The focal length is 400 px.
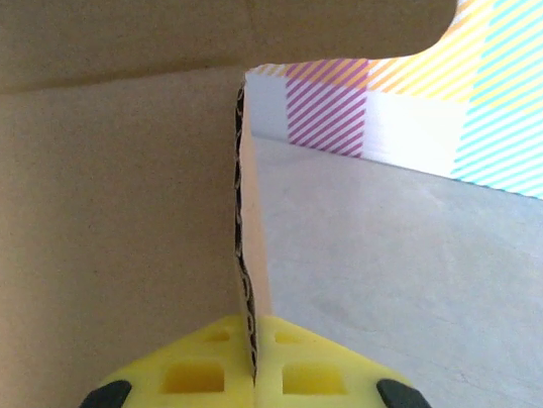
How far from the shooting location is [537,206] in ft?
1.17

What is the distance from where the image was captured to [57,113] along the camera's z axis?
10.7 centimetres

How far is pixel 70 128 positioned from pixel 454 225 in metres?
0.32

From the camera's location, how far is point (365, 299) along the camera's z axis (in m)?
0.30

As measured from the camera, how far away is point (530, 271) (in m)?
0.31

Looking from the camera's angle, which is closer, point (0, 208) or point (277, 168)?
point (0, 208)

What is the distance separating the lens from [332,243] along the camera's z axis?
343 mm

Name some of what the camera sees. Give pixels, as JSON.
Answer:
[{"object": "upright cardboard wall", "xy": [80, 249]}]

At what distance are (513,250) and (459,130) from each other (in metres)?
0.11

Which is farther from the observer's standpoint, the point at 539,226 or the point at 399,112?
the point at 399,112

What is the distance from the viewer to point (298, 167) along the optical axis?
1.399 ft

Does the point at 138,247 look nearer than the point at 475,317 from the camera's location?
Yes

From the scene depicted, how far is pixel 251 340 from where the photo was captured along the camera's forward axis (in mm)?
76

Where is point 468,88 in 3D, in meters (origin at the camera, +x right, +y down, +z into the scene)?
(0.163, -0.096, 0.333)

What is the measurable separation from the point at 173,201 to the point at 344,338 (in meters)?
0.21

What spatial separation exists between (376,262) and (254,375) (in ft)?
0.90

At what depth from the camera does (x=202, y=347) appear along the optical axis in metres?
0.08

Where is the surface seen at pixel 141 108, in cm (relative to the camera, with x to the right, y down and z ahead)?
(-3.4, -2.5, 10.2)
